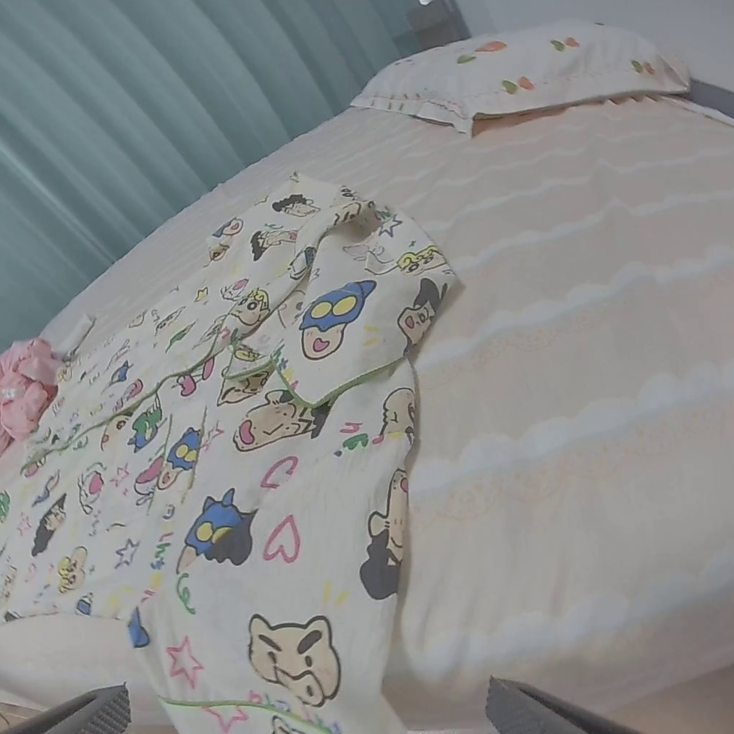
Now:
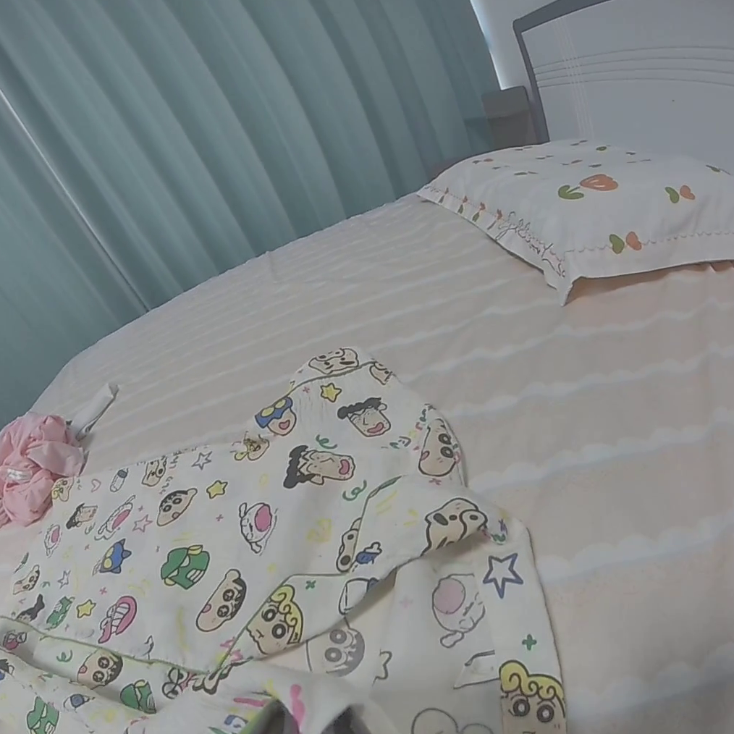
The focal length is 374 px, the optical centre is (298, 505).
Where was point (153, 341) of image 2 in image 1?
[123, 277]
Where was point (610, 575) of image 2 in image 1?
[509, 252]
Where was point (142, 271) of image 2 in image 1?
[105, 229]
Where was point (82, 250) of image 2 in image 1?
[43, 219]
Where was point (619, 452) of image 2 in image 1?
[510, 197]
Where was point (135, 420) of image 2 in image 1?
[114, 326]
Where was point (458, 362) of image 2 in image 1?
[380, 189]
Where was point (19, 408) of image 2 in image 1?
hidden
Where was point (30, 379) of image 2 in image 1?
hidden
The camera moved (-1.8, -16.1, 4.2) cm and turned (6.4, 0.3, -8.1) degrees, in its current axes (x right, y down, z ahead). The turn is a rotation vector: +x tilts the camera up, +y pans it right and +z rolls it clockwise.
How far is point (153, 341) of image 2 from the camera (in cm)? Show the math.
In image 1: (123, 277)
Lens distortion: too large to triangulate
Estimated depth ~ 93.0 cm
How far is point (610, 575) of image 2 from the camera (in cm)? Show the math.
In image 1: (509, 252)
Lens distortion: too large to triangulate
Estimated depth ~ 17.2 cm
